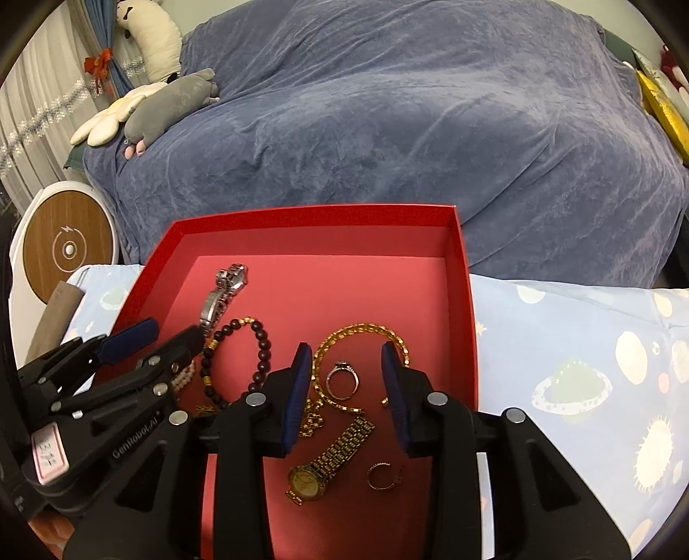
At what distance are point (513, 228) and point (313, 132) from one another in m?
0.49

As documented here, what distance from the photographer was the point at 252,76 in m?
0.76

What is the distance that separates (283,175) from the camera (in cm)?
58.3

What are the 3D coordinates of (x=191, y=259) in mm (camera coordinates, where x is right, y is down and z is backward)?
(-153, -20, -233)

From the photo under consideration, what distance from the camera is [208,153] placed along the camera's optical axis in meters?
0.58

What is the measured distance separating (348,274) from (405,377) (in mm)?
118

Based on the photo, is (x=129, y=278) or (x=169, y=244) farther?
(x=129, y=278)

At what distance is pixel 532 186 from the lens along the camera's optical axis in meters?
0.45

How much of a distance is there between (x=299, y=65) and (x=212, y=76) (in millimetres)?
402

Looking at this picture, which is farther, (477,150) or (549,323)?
(477,150)

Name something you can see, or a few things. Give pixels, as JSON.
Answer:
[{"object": "silver ring", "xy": [342, 378]}, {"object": "gold bracelet", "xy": [362, 329]}, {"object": "cloth", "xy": [581, 345]}]

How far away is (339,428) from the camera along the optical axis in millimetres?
132

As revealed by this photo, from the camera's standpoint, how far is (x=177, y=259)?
0.703 feet

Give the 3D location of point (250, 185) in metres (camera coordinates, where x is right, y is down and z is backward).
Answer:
(-0.241, -0.243, -0.620)

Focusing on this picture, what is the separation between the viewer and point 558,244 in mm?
482

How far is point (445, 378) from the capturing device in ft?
0.46

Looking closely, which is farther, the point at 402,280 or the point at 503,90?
the point at 503,90
